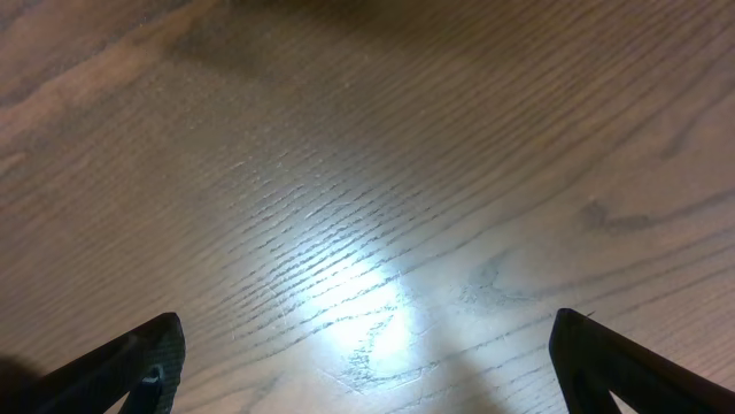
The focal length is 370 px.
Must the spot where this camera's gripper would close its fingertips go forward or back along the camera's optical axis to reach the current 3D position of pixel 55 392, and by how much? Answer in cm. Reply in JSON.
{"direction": "back", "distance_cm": 3.5}

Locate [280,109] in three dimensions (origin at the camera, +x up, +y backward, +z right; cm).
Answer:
(4.7, -18.4, -4.1)

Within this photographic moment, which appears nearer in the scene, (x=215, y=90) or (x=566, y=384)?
(x=566, y=384)

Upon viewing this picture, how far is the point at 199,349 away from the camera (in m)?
0.22

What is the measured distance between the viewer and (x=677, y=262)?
0.725 feet

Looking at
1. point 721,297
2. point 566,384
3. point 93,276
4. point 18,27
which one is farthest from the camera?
point 721,297

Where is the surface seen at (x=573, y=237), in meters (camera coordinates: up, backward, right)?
(-0.018, -0.213, 0.120)

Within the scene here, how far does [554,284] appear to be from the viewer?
0.725 feet

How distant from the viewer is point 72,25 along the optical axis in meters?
0.17

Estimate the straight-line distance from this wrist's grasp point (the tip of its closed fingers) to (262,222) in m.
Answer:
0.12

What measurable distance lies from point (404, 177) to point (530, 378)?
16.1 centimetres

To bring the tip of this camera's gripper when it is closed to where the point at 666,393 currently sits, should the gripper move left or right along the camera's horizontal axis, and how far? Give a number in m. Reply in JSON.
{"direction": "right", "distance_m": 0.049}

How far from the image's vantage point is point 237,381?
0.758 ft

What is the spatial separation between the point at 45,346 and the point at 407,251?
22.0 cm

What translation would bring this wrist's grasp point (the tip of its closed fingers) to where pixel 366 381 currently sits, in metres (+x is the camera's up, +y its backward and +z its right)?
(-0.077, -0.141, 0.002)

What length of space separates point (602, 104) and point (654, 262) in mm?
104

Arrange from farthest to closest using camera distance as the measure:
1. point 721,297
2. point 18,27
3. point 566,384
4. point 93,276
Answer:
point 721,297 → point 93,276 → point 18,27 → point 566,384

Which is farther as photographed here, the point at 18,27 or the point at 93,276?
the point at 93,276

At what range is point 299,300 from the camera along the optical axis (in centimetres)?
21.6

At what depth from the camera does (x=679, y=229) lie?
214 millimetres

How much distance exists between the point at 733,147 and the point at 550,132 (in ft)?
0.34

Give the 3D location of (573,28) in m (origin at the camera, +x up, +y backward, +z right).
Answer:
(0.086, -0.179, 0.101)

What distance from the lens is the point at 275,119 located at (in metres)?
0.18

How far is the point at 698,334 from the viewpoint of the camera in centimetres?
23.8

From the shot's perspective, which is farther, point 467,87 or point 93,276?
point 93,276

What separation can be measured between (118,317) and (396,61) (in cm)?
21.0
